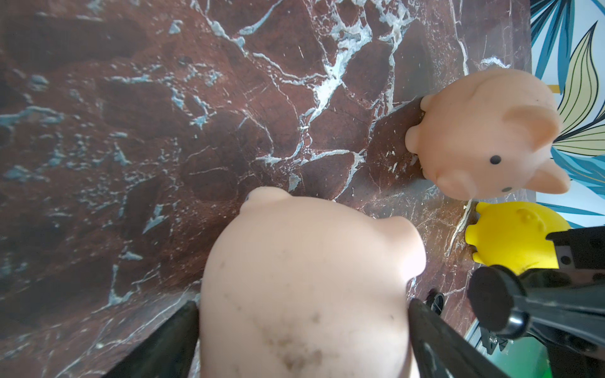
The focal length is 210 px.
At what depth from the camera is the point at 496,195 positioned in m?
0.193

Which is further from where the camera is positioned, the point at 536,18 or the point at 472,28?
the point at 536,18

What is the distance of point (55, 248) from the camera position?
0.336ft

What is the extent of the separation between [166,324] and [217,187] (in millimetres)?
78

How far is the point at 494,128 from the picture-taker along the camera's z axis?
16.6cm

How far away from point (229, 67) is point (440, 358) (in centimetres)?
17.2

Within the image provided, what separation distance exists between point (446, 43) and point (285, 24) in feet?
0.782

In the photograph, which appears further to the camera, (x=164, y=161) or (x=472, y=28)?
(x=472, y=28)

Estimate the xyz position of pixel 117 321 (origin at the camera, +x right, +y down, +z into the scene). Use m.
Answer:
(-0.101, 0.068, 0.116)

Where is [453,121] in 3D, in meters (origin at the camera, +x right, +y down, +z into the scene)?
(0.135, -0.056, 0.188)

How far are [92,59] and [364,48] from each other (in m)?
0.198

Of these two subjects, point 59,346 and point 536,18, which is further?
point 536,18

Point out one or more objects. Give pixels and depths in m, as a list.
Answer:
- darker peach-pink pig (484, 137): 0.170 m

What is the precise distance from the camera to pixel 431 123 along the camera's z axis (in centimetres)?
20.9

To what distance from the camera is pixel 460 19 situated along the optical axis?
286 mm

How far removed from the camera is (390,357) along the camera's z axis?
0.072 m

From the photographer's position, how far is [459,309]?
334 mm

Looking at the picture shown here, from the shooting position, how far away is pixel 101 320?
113 mm
